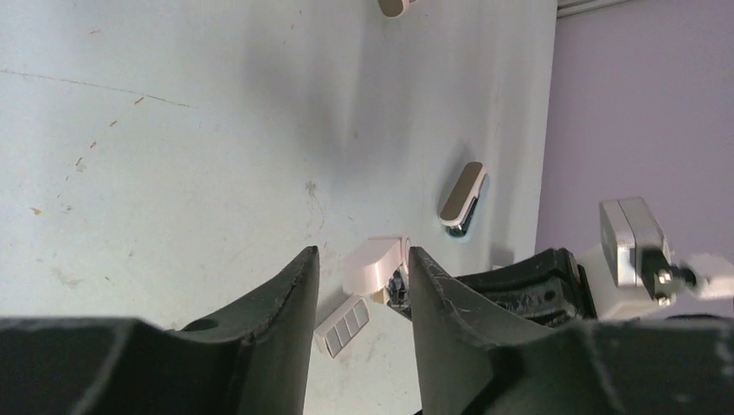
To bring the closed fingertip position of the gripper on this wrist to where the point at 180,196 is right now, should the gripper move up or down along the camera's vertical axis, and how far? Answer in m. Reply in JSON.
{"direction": "up", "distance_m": 0.025}

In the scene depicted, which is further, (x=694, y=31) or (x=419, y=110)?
(x=694, y=31)

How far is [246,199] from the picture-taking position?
10.43 inches

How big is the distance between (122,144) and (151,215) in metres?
0.04

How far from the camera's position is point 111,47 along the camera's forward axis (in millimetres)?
197

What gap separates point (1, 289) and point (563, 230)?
0.86 m

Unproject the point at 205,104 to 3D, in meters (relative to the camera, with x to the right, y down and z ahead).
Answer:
(-0.105, -0.067, 0.238)

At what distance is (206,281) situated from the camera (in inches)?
9.77

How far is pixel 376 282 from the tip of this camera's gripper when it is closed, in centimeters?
4.6

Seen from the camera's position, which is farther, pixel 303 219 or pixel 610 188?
pixel 610 188

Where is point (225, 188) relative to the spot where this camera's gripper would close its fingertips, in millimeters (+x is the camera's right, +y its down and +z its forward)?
(-96, -31, 104)

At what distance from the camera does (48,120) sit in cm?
18.1

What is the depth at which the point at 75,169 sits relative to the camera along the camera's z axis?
0.19 metres

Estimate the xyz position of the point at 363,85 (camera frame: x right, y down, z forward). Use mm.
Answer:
(-5, -115, 346)

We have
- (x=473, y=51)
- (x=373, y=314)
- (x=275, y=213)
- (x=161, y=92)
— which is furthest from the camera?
(x=473, y=51)

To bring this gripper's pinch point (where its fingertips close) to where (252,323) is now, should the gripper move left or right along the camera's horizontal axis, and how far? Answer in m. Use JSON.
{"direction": "left", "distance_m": 0.022}

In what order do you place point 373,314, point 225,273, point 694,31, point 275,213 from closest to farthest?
point 225,273
point 275,213
point 373,314
point 694,31

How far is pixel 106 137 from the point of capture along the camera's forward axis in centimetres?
19.9

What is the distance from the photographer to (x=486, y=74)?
0.53 m

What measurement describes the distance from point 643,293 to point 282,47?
287 millimetres

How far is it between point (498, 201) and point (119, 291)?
1.755ft

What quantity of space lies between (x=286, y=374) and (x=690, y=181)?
32.59 inches

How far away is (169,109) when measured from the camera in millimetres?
222

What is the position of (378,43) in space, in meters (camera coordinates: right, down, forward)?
(0.009, -0.158, 0.356)

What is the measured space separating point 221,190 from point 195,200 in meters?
0.02

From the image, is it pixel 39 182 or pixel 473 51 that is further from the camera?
pixel 473 51

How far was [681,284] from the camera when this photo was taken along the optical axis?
19.3cm
